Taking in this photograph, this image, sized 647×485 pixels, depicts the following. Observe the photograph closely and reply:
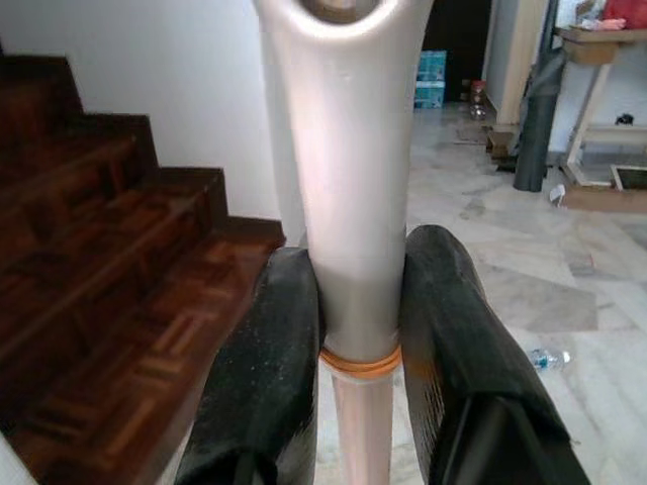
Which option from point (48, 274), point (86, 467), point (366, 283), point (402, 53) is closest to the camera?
point (402, 53)

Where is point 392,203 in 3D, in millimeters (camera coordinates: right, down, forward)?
(12, -7, 76)

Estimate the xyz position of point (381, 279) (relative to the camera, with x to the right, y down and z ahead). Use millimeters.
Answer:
(11, 8, 83)

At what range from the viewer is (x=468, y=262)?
9.0 cm

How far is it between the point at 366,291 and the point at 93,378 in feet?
2.985

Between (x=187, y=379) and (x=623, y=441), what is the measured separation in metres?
0.902

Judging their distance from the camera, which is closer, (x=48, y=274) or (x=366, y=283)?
(x=366, y=283)

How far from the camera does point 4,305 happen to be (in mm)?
784

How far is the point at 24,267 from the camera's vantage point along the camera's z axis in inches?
34.08

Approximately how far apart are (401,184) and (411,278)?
0.062 ft

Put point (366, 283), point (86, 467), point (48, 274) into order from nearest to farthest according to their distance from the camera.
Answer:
point (366, 283)
point (86, 467)
point (48, 274)

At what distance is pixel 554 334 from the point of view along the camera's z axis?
43.59 inches

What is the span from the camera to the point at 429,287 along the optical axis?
75 mm

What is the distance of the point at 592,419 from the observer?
889mm

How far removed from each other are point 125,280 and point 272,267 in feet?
3.140

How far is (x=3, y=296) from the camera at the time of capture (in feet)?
2.624

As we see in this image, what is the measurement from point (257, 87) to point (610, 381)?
111.8 centimetres

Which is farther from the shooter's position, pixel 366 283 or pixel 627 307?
pixel 627 307

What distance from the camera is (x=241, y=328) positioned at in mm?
71

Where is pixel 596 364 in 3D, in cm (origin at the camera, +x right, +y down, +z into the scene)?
(67.2, 30.6, 101.7)

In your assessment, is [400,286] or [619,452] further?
[619,452]

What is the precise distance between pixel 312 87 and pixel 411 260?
4.0 centimetres

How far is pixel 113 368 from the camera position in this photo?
832 millimetres
